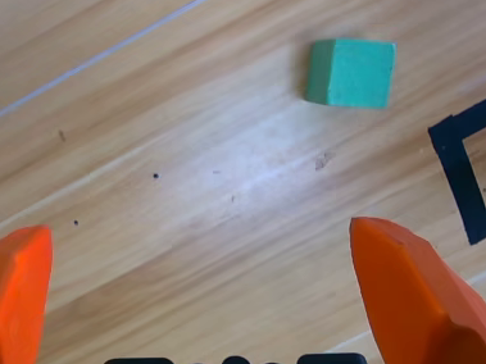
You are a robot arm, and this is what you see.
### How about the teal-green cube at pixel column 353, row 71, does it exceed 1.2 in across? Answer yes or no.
Yes

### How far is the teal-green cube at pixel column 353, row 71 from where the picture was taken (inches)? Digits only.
12

